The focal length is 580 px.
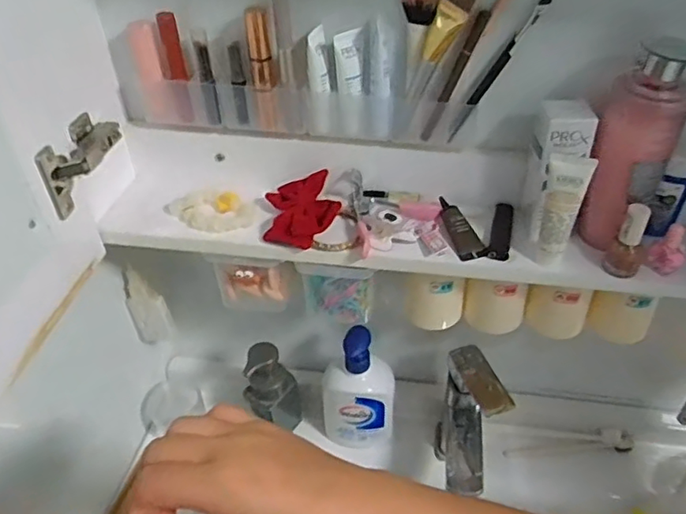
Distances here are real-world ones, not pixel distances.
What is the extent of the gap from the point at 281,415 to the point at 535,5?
611mm

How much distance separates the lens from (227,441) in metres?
0.303

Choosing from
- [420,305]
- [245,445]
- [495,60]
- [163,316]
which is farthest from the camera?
[163,316]

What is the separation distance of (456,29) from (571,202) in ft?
0.566

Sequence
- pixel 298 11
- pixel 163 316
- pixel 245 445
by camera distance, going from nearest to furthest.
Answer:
pixel 245 445
pixel 298 11
pixel 163 316

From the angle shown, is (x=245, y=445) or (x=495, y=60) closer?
(x=245, y=445)

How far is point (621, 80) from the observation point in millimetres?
431

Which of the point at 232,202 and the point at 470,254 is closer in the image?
the point at 470,254

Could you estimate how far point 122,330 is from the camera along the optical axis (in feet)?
2.736

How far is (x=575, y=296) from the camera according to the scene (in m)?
0.544

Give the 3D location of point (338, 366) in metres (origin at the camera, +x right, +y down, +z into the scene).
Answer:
(-0.004, 0.131, 0.698)

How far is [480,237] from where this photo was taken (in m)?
0.534

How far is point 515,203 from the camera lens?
22.62 inches

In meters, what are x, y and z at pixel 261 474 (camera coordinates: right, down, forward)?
(-0.038, 0.105, 0.284)

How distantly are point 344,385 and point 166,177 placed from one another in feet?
1.020

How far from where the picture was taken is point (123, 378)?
0.840m

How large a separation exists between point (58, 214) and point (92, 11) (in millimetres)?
187

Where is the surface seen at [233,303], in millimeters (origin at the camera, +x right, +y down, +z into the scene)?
(-109, 46, 599)

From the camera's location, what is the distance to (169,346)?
83.9cm

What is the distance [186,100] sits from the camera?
551mm

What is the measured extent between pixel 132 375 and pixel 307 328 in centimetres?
25.1

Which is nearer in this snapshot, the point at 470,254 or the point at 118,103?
the point at 470,254

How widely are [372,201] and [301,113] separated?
10.5 cm
